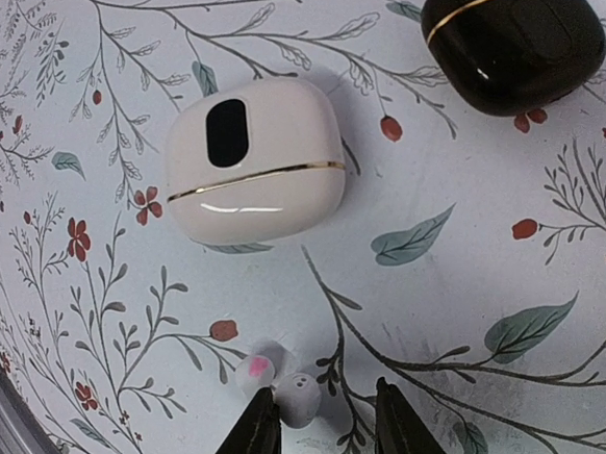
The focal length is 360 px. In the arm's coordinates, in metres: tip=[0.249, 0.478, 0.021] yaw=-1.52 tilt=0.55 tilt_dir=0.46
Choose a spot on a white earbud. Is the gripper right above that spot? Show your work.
White earbud: pixel (298, 391)
Where the gripper would land: (334, 388)
Error right in the picture: about -0.010 m
Error up in the picture: about 0.000 m
Picture right, in the arm's axes = (cos(yaw), sin(yaw)) = (cos(-1.52), sin(-1.52)) = (0.051, -0.999)
Picture up, in the arm's axes = (-sin(yaw), cos(yaw)) = (0.999, 0.051)
Move = error right * picture right + error up * picture up = -0.010 * (0.051, -0.999) + 0.000 * (0.999, 0.051) = (-0.001, 0.010) m
New position = tip + move = (0.249, 0.478) + (-0.001, 0.010) = (0.248, 0.488) m
Distance to move = sqrt((-0.001)^2 + 0.010^2) = 0.010 m
Lined up (within 0.02 m)? 0.010 < 0.02, so yes
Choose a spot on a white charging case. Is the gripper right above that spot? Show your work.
White charging case: pixel (254, 156)
Where the gripper would land: (334, 388)
Error right in the picture: about -0.013 m
Error up in the picture: about 0.068 m
Picture right, in the arm's axes = (cos(yaw), sin(yaw)) = (cos(-1.52), sin(-1.52)) = (0.051, -0.999)
Picture up, in the arm's axes = (-sin(yaw), cos(yaw)) = (0.999, 0.051)
Move = error right * picture right + error up * picture up = -0.013 * (0.051, -0.999) + 0.068 * (0.999, 0.051) = (0.067, 0.016) m
New position = tip + move = (0.249, 0.478) + (0.067, 0.016) = (0.316, 0.494) m
Distance to move = sqrt(0.067^2 + 0.016^2) = 0.069 m
Lined up (within 0.02 m)? 0.069 >= 0.02, so no
